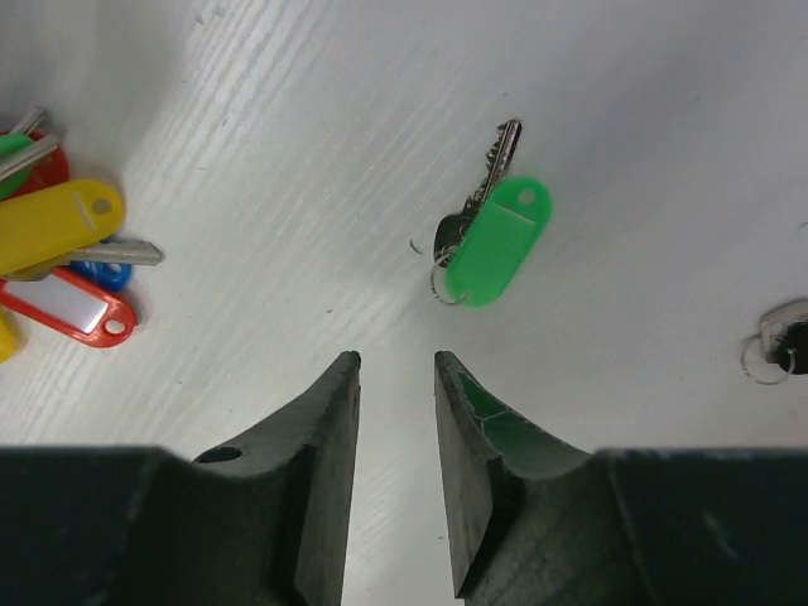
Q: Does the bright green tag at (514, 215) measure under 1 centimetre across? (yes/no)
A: no
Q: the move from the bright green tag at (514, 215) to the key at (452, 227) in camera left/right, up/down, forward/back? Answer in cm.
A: left: 2.0, down: 0.3 and forward: 0.6
